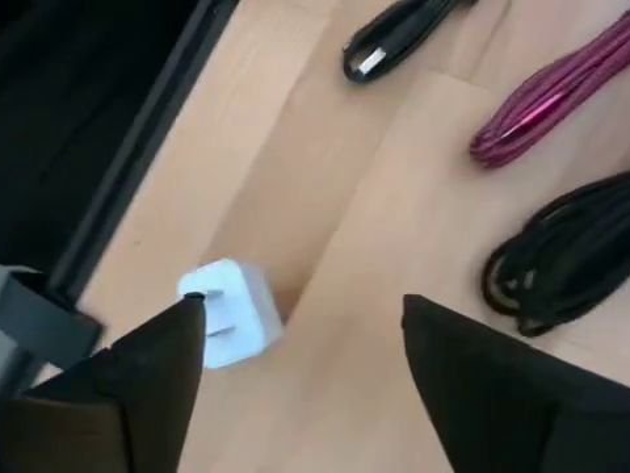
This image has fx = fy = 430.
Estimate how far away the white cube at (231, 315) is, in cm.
13.8
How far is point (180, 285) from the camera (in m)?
0.143
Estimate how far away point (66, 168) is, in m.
0.204
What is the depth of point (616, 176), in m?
0.149
